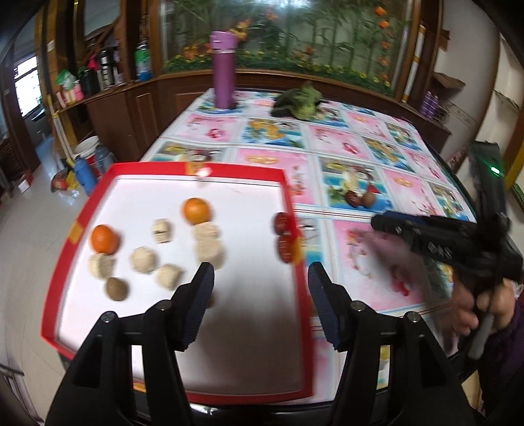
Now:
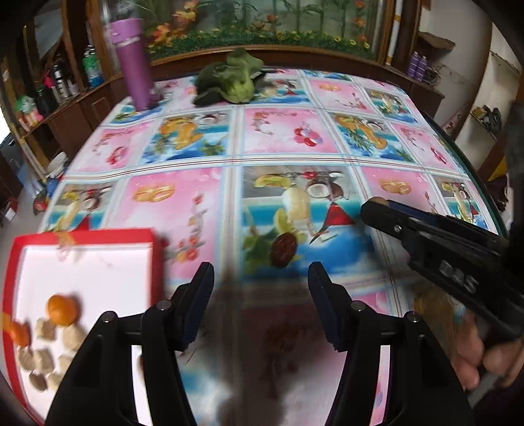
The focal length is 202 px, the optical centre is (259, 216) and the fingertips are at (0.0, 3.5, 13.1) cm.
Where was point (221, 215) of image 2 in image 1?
[313, 177]
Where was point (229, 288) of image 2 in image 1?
[323, 210]
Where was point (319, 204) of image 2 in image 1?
[362, 181]
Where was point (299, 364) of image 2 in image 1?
[366, 251]
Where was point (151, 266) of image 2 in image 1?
[283, 193]
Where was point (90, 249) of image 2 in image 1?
[218, 182]
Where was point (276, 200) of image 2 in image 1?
[339, 175]
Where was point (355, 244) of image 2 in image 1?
[383, 202]
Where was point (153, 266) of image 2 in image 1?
[285, 193]
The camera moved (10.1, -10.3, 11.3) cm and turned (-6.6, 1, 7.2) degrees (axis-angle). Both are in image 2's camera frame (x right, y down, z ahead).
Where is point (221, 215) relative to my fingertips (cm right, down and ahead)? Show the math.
Match in image 1: (313, 177)
Lens distortion: small
Without the rotation = (313, 177) rotated by (6.6, -1, -7.2) degrees = (304, 146)
Parallax in x = 304 − 221 = 83 px
Pixels from centre = 304 − 259 = 45 px
Depth = (focal length × move right − pixels from centre × move ahead) ÷ parallax = (202 × 10.1 − 45 × 11.3) ÷ 83 = (2040.2 − 508.5) ÷ 83 = 1531.7 ÷ 83 = 18.5 cm
Right of the camera = (x − centre x) × depth ÷ focal length = (221 − 259) × 18.5 ÷ 202 = -3.5 cm
Down from the camera = (y − centre y) × depth ÷ focal length = (215 − 216) × 18.5 ÷ 202 = -0.1 cm
From the fingertips = (right, down, depth) − fingertips = (-3.5, -0.1, 18.5) − (0.0, 3.5, 13.1) = (-3.5, -3.6, 5.4) cm
If I closed now, would that point be between the fingertips? no
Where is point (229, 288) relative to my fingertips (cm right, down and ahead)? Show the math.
Match in image 1: (323, 210)
Lens distortion: small
Without the rotation = (323, 210) rotated by (6.6, -1, -7.2) degrees = (317, 179)
Parallax in y = 179 − 288 = -109 px
Pixels from centre = 179 − 216 = -37 px
Depth = (focal length × move down − pixels from centre × move ahead) ÷ parallax = (202 × (-10.3) − (-37) × 11.3) ÷ (-109) = (-2080.6 − (-418.1)) ÷ (-109) = -1662.5 ÷ (-109) = 15.3 cm
Right of the camera ≈ -2.4 cm
Down from the camera ≈ 5.8 cm
From the fingertips = (right, down, depth) − fingertips = (-2.4, 5.8, 15.3) − (0.0, 3.5, 13.1) = (-2.4, 2.3, 2.2) cm
If I closed now, would that point be between the fingertips? no
